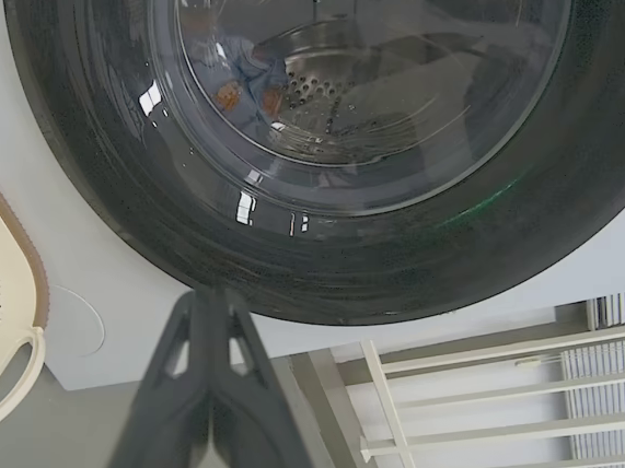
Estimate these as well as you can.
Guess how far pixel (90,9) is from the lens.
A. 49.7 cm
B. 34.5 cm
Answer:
B
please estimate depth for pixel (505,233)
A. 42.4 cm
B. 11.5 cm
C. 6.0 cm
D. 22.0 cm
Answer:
A
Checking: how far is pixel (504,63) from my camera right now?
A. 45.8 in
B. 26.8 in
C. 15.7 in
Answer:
C
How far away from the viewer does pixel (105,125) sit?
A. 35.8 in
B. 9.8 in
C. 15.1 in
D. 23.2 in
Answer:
C
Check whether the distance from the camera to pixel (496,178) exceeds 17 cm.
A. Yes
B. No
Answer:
A
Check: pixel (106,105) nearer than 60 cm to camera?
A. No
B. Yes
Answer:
B
